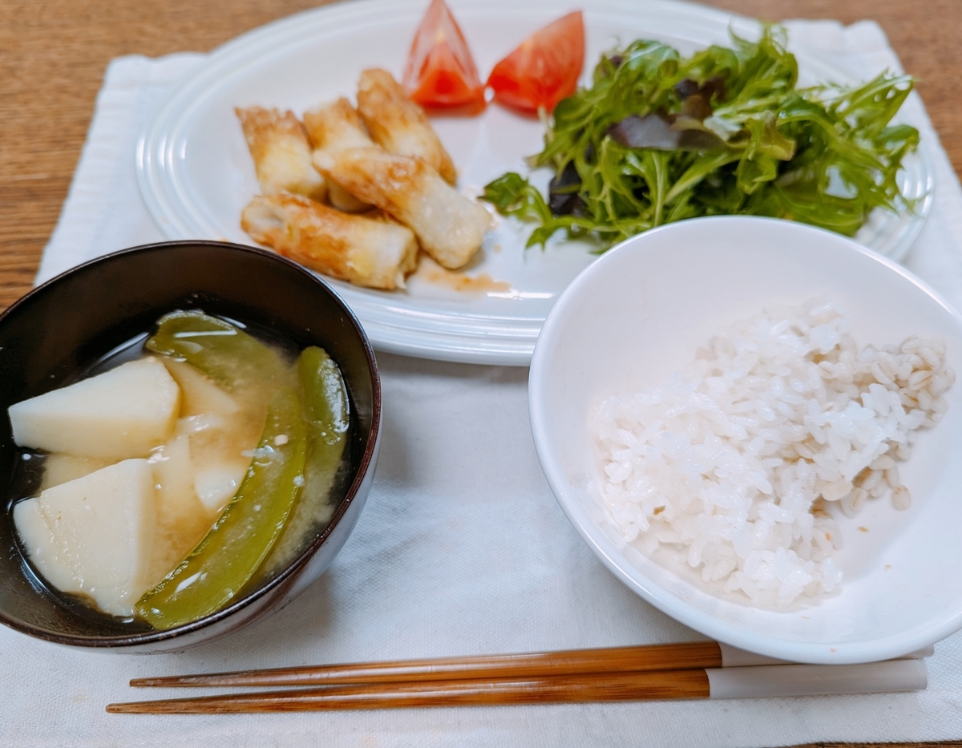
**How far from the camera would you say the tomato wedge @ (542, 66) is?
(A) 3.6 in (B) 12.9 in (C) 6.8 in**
B

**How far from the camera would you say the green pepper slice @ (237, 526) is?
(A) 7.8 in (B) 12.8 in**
A

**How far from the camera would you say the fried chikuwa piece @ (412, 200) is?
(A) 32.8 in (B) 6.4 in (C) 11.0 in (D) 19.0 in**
C

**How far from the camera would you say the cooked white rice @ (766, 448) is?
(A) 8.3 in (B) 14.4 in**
A

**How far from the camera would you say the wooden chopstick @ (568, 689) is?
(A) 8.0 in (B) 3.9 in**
A

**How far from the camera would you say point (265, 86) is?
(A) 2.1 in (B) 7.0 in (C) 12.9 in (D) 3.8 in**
C

